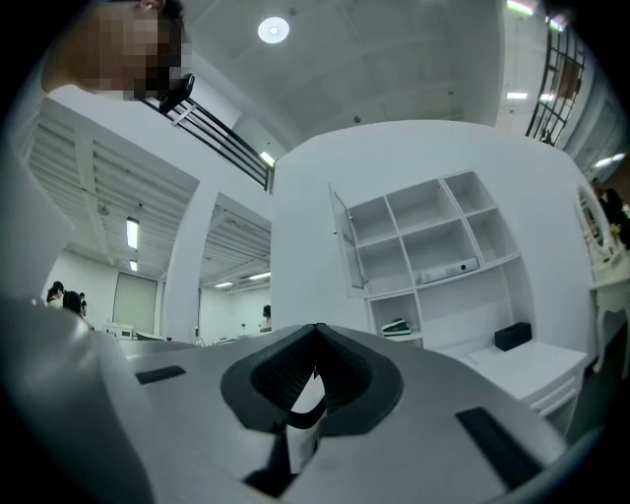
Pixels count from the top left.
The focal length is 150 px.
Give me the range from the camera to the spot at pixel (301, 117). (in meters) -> roughly 3.542m
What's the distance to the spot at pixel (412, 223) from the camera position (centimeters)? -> roughly 100.8cm
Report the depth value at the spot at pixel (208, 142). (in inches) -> roughly 54.2in
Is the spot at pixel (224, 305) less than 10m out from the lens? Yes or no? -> yes
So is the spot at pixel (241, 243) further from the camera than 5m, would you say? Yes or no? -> no
